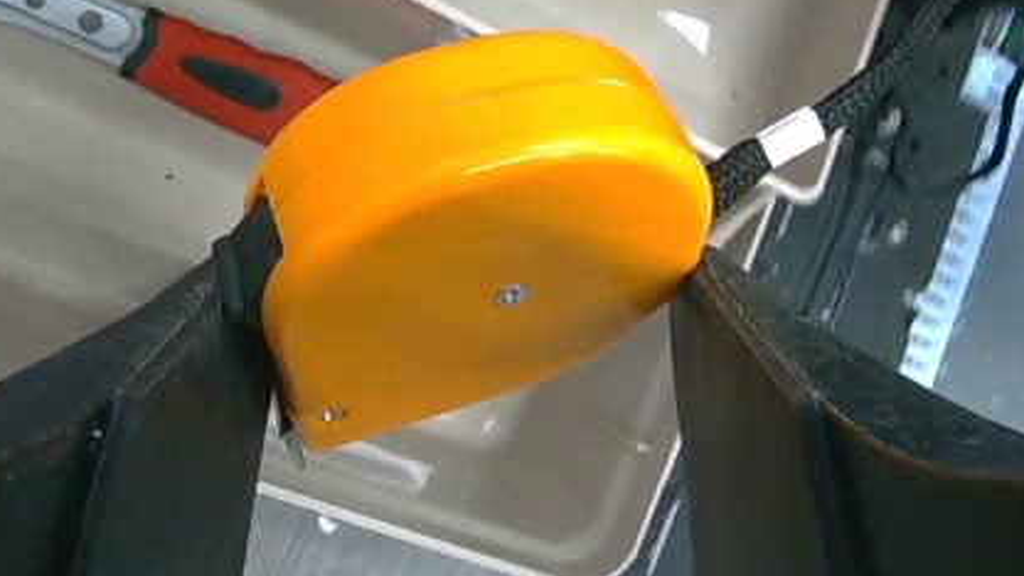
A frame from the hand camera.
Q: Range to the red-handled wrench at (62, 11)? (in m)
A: About 0.357 m from the camera.
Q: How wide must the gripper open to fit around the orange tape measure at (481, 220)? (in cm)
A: It's about 5.0 cm across.
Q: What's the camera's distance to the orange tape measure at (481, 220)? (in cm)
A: The camera is 10.4 cm from the orange tape measure at (481, 220).
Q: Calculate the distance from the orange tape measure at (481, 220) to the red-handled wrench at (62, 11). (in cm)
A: My estimate is 30.3 cm.
